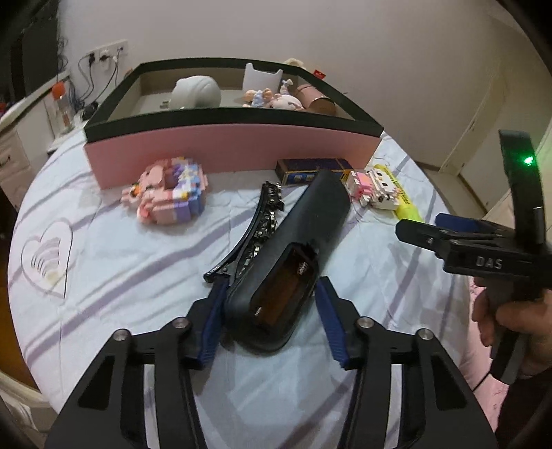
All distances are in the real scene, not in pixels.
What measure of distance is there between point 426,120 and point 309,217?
229.0 cm

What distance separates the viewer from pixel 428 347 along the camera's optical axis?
54mm

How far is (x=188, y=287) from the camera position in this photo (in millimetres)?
113

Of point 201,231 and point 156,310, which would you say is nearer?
point 156,310

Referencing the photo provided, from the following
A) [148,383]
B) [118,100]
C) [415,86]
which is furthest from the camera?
[415,86]

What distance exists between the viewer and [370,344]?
2.46 inches

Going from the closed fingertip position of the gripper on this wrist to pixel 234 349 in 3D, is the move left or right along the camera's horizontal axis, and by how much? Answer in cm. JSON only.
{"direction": "left", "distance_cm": 1.9}

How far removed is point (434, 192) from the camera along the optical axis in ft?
0.842

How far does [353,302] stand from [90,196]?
220 mm

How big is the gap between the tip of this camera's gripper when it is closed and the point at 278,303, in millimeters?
29

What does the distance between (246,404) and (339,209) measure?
0.144 m

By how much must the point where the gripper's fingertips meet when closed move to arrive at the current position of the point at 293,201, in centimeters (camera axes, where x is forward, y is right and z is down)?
(4.3, 1.9, -5.6)

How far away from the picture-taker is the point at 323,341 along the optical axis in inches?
4.29

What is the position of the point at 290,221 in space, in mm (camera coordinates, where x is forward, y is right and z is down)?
(130, 12, -4)

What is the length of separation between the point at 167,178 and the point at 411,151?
2457 mm

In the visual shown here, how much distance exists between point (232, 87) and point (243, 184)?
0.802ft

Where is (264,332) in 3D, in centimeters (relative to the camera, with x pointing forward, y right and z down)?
(9.4, -0.3, 5.0)

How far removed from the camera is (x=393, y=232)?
17.8 centimetres

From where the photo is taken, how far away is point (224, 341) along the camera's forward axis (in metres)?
0.099

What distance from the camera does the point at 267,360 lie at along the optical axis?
0.320 ft

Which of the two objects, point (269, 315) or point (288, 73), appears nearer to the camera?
point (269, 315)

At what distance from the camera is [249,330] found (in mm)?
93

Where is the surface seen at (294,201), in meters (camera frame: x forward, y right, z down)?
(0.173, 0.019, -0.021)

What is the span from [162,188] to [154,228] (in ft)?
0.090

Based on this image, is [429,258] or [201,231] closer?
[201,231]

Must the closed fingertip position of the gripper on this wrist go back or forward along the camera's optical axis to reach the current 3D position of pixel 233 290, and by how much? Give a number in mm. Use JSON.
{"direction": "back", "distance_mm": 29}

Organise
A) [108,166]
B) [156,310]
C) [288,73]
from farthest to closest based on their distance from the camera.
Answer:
[288,73], [108,166], [156,310]
